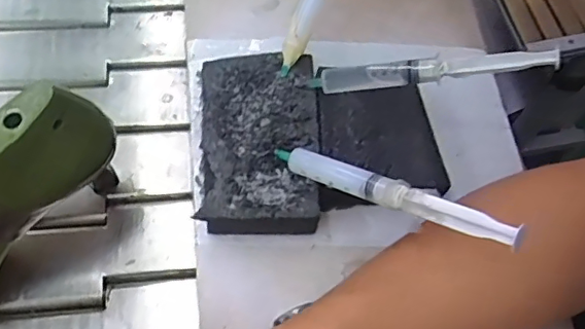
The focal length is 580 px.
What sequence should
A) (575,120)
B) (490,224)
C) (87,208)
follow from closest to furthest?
(490,224), (87,208), (575,120)

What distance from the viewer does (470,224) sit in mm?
303

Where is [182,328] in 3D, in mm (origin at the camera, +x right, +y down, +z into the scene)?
(-79, 119, 416)

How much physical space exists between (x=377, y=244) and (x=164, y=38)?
0.27 meters

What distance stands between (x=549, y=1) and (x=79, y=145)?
775 mm

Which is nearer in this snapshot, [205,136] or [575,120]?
[205,136]

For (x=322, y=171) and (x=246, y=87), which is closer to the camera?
(x=322, y=171)

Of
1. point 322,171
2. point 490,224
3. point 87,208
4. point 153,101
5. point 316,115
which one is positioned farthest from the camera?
point 153,101

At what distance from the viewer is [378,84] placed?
0.40 metres

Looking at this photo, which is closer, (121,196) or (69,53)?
(121,196)

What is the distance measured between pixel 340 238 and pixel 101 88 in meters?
0.25

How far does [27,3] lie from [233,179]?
303mm

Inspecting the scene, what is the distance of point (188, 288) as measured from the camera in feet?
1.41

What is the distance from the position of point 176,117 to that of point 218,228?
137 millimetres

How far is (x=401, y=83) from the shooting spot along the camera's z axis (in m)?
0.39

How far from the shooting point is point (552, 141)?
119.4 cm

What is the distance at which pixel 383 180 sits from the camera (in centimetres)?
33.5

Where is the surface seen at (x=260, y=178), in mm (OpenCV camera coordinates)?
(-22, 9, 387)

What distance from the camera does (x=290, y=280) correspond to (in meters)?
0.39

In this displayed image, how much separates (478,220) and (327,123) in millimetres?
139

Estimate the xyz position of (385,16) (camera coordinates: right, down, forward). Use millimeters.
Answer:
(80, -127, 495)

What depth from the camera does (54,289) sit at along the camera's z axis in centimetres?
43.3

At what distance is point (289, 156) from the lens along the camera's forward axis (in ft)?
1.27
